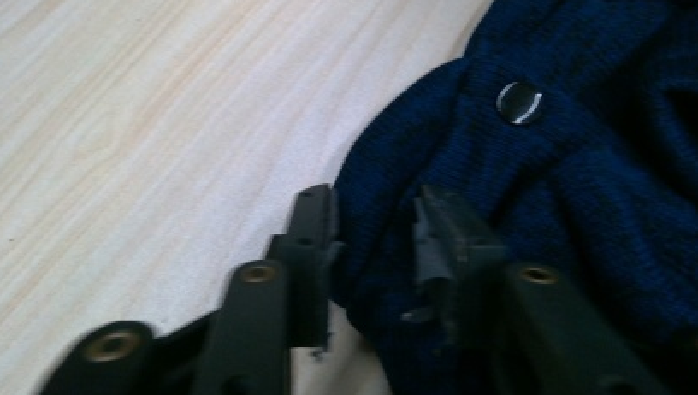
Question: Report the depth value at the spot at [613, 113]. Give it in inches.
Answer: Looks like 4.0 in.

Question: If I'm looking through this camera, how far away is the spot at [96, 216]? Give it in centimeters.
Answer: 12.4 cm.

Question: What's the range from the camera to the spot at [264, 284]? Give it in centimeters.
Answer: It's 6.6 cm away.

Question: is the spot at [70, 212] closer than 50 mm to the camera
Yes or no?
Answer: No.

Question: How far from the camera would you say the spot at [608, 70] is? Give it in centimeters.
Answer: Roughly 10.0 cm from the viewpoint.

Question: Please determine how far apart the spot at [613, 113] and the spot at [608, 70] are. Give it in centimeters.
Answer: About 1.2 cm apart.

